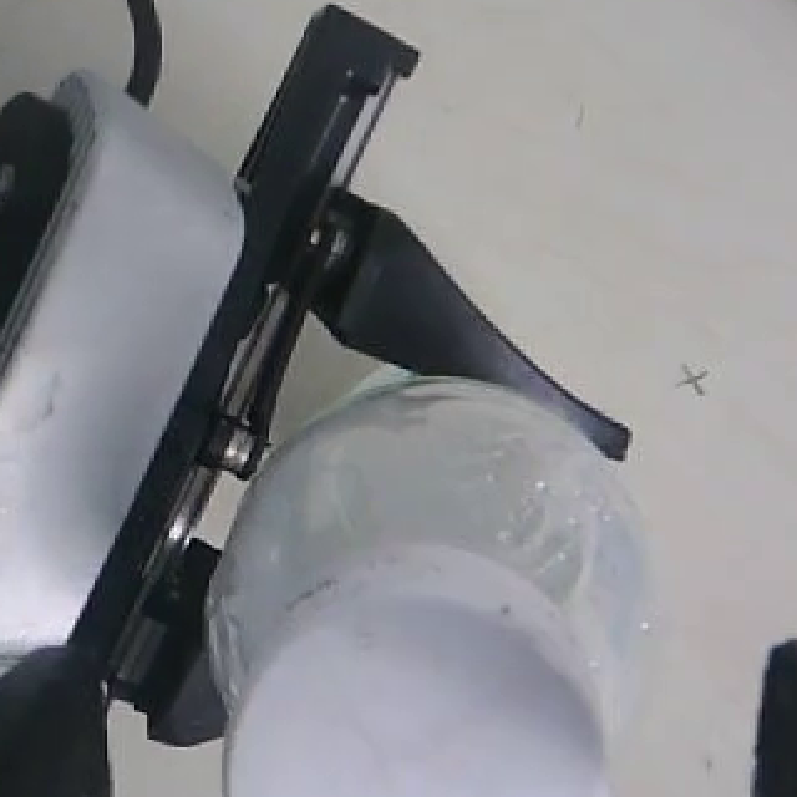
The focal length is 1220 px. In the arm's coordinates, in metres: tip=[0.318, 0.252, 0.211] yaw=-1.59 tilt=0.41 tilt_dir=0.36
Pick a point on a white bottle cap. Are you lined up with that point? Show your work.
White bottle cap: pixel (417, 770)
Where the gripper would land: (444, 727)
Error right in the image ≈ -0.003 m
Error up in the image ≈ -0.004 m
Image right, in the arm's axes = (cos(yaw), sin(yaw)) = (cos(-1.59), sin(-1.59)) = (-0.019, -1.000)
Image up, in the arm's axes = (-sin(yaw), cos(yaw)) = (1.000, -0.019)
Move = error right × image right + error up × image up = -0.003 × (-0.019, -1.000) + (-0.004) × (1.000, -0.019) = (-0.004, 0.003) m
Target = tip + move = (0.318, 0.252) + (-0.004, 0.003) = (0.314, 0.255) m
Distance to move = √((-0.004)² + 0.003²) = 0.005 m
Lined up (within 0.02 m)? 0.005 < 0.02, so yes
